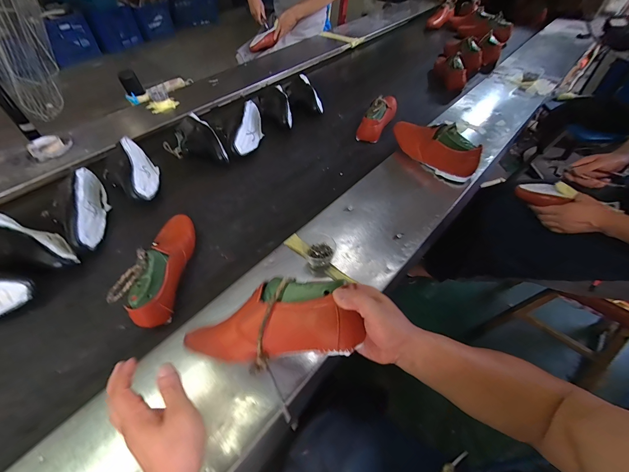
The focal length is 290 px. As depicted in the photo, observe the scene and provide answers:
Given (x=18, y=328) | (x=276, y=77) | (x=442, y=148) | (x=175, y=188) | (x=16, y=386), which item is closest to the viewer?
(x=16, y=386)

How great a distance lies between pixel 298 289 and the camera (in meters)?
0.368

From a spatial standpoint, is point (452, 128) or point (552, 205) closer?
point (452, 128)

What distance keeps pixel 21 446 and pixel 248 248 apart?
0.450 metres

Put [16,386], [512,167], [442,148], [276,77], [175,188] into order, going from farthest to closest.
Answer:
[512,167] > [276,77] > [175,188] > [442,148] > [16,386]

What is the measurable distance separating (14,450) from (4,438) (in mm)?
33

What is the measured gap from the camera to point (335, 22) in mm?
1794

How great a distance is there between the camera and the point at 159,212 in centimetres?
74.8

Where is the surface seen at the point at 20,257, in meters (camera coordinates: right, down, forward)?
(-0.600, 0.045, 0.601)

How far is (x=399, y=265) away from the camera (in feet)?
1.906

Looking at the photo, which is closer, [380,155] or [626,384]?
[380,155]

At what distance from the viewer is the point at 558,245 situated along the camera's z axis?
0.834 metres

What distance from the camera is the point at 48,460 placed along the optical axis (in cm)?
39.4

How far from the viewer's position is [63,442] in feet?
1.346

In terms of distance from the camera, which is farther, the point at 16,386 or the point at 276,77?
the point at 276,77

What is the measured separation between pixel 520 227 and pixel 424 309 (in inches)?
21.76

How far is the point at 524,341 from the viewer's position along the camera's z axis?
1.212 meters

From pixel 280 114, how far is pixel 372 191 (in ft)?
1.446

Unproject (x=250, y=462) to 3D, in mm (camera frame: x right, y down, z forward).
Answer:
(-85, 300, 390)

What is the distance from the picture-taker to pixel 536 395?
13.68 inches

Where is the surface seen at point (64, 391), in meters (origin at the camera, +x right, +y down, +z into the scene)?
(-0.409, 0.255, 0.482)

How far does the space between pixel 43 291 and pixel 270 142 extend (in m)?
0.686

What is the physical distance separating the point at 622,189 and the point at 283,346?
112.0cm
